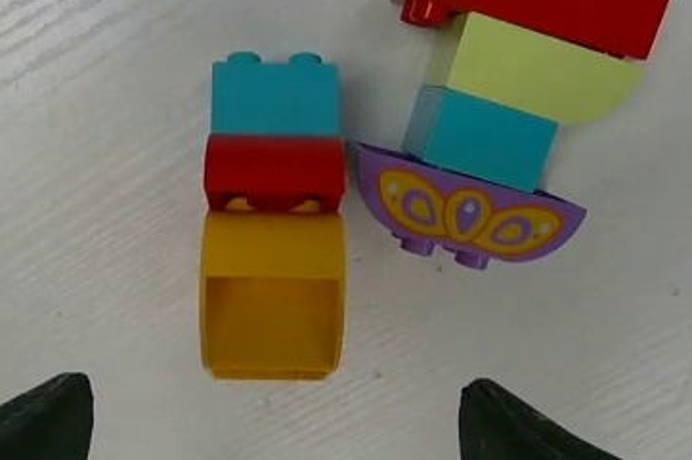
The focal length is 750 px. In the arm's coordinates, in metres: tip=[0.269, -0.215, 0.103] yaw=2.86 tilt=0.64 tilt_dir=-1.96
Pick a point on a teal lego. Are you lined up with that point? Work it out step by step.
Teal lego: pixel (272, 100)
Where the gripper would land if lowered vertically: (264, 354)
Gap right in the image ≈ 0.003 m
Gap up in the image ≈ 0.058 m
Image right, in the arm's axes = (cos(yaw), sin(yaw)) = (cos(2.86), sin(2.86)) = (-0.961, 0.278)
Image up, in the arm's axes = (-sin(yaw), cos(yaw)) = (-0.278, -0.961)
Move = gap right * image right + gap up * image up = 0.003 * (-0.961, 0.278) + 0.058 * (-0.278, -0.961) = (-0.019, -0.055) m
Goal = tip + move = (0.269, -0.215) + (-0.019, -0.055) = (0.250, -0.270) m
Length of the move = sqrt((-0.019)^2 + (-0.055)^2) = 0.058 m
Lined up (within 0.02 m)? 0.058 >= 0.02, so no
